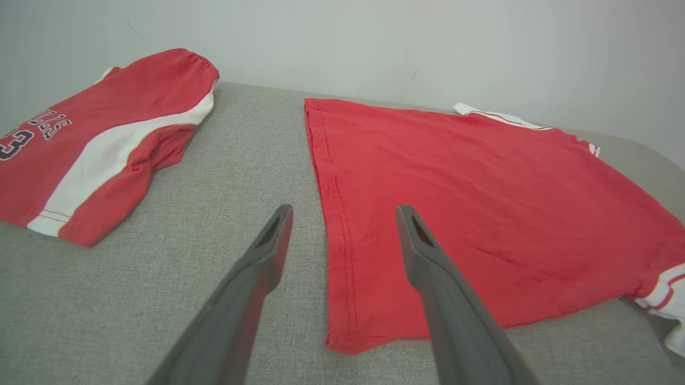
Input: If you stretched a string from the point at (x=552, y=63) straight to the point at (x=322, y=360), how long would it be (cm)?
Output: I'd say 72.5 centimetres.
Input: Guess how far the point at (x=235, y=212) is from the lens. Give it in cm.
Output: 21.5 centimetres from the camera.
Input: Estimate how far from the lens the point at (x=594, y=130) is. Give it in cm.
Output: 67.3 centimetres or so.
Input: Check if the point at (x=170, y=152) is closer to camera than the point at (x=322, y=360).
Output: no
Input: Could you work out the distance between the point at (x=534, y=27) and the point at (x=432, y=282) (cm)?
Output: Straight line: 66.3 centimetres.
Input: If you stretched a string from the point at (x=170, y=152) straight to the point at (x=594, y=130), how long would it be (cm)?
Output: Roughly 95.8 centimetres in a straight line.
